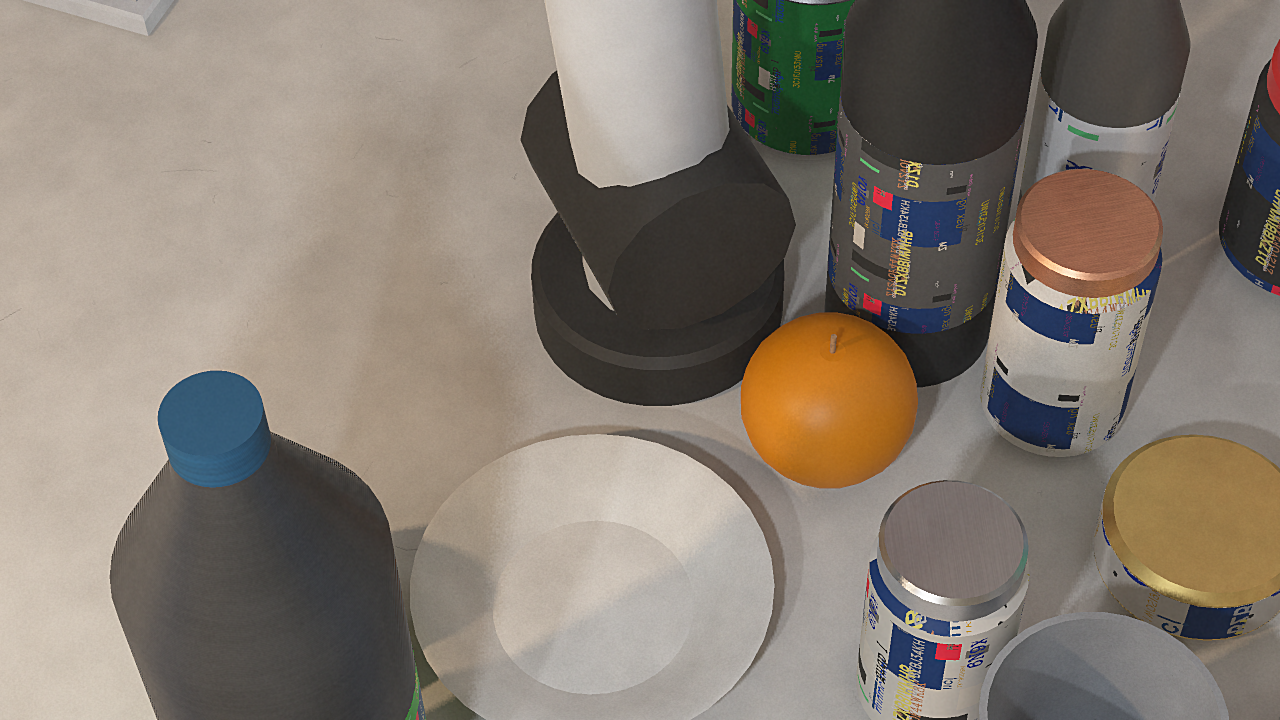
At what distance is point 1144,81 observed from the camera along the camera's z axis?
0.972m

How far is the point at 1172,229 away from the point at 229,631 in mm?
572

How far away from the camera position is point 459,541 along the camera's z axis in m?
0.992

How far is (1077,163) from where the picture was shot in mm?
1015

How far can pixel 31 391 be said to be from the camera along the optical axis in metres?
1.062

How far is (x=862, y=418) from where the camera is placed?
3.191 ft

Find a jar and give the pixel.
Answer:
(940, 601)

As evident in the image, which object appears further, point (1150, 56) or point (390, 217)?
point (390, 217)

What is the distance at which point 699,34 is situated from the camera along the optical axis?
2.978ft

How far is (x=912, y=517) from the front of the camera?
0.877 metres

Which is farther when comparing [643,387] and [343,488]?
[643,387]

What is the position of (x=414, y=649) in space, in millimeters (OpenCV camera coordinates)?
(-94, 121, 978)

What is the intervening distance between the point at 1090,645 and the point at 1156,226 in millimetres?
173

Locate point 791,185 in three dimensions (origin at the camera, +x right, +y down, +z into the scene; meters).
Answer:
(0.073, -0.084, 1.128)

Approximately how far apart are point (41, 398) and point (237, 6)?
25.6 centimetres

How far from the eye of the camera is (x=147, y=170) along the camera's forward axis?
1141 mm

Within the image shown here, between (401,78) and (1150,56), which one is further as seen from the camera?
(401,78)

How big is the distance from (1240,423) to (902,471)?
153 mm
